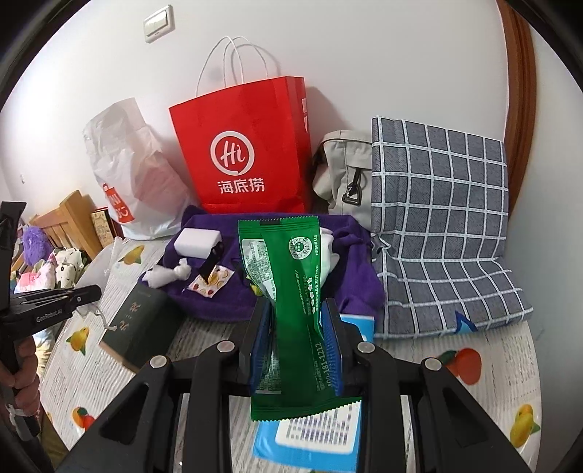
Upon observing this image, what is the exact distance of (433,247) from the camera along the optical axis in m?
0.31

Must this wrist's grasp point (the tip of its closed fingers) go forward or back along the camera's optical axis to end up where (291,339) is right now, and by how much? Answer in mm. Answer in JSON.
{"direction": "back", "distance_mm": 30}

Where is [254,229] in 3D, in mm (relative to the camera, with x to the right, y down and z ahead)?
(-23, -10, 122)

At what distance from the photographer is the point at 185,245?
1.231 ft

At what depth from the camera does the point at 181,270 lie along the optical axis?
34.2 centimetres

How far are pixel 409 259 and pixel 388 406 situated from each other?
0.31m

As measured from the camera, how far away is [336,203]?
386 mm

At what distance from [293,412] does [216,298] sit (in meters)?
0.27

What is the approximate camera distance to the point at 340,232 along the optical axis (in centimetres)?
34.0

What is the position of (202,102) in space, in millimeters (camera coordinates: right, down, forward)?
(-158, -244, 294)

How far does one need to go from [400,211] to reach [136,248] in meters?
0.56

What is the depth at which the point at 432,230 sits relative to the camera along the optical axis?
0.30m

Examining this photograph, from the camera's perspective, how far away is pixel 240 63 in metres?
0.33

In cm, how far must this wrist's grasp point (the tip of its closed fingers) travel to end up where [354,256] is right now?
20.6

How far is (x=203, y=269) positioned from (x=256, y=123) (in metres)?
0.25

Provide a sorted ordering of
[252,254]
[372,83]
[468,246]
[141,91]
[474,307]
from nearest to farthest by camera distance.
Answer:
1. [252,254]
2. [474,307]
3. [468,246]
4. [372,83]
5. [141,91]

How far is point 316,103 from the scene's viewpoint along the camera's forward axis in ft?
1.24

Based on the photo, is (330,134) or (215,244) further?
(215,244)

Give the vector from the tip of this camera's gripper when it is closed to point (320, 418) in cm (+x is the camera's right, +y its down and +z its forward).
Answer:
(1.8, 10.5, 1.5)

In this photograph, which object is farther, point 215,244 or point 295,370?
point 215,244

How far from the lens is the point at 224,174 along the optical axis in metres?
0.39

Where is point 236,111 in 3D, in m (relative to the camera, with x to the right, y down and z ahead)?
(-0.097, -0.218, 0.302)

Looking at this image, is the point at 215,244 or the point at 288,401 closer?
the point at 288,401

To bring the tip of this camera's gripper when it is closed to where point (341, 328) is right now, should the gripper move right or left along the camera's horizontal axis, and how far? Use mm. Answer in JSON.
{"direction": "right", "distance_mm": 17}

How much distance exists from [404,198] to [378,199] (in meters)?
0.04

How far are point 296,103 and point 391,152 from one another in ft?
0.57

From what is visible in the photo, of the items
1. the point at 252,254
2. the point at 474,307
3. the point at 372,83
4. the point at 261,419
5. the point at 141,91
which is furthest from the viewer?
the point at 141,91
